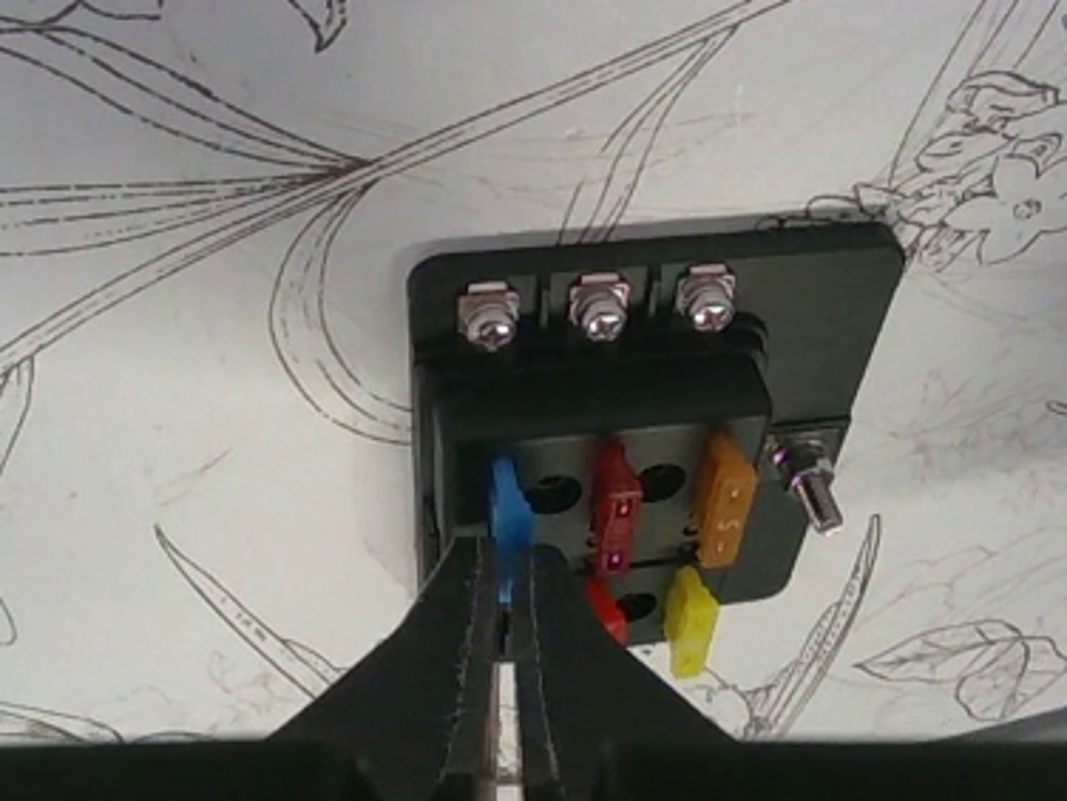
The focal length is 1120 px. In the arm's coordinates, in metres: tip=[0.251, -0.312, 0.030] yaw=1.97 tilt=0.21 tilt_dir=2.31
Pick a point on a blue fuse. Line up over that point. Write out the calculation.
Blue fuse: at (509, 515)
Spot straight below the gripper: (464, 517)
Error right in the image ≈ 0.005 m
Error up in the image ≈ 0.007 m
Image right, in the arm's axes = (cos(yaw), sin(yaw)) = (cos(1.97), sin(1.97)) = (-0.389, 0.921)
Image up, in the arm's axes = (-sin(yaw), cos(yaw)) = (-0.921, -0.389)
Move = error right * image right + error up * image up = 0.005 * (-0.389, 0.921) + 0.007 * (-0.921, -0.389) = (-0.008, 0.002) m
Target = tip + move = (0.251, -0.312) + (-0.008, 0.002) = (0.243, -0.310) m
Distance to move = sqrt((-0.008)^2 + 0.002^2) = 0.008 m
Lined up to begin with (within 0.02 m)? 0.008 < 0.02, so yes
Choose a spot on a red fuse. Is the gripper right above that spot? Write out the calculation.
Red fuse: at (617, 487)
Spot straight below the gripper: (464, 517)
Error right in the image ≈ 0.020 m
Error up in the image ≈ 0.006 m
Image right, in the arm's axes = (cos(yaw), sin(yaw)) = (cos(1.97), sin(1.97)) = (-0.389, 0.921)
Image up, in the arm's axes = (-sin(yaw), cos(yaw)) = (-0.921, -0.389)
Move = error right * image right + error up * image up = 0.020 * (-0.389, 0.921) + 0.006 * (-0.921, -0.389) = (-0.013, 0.016) m
Target = tip + move = (0.251, -0.312) + (-0.013, 0.016) = (0.238, -0.296) m
Distance to move = sqrt((-0.013)^2 + 0.016^2) = 0.021 m
Lined up (within 0.02 m)? 0.021 >= 0.02, so no
